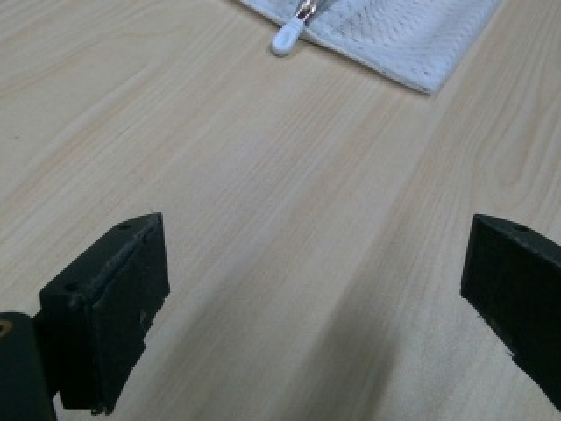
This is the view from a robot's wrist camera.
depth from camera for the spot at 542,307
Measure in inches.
3 inches

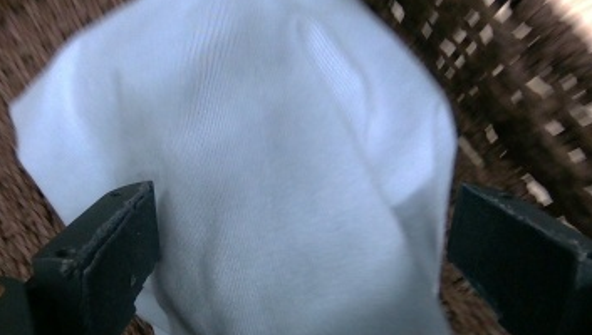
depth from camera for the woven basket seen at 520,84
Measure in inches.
5 inches

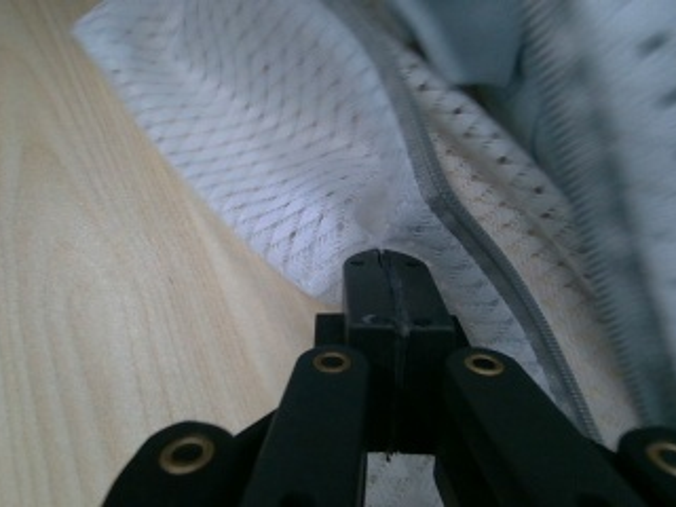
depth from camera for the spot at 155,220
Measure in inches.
5 inches

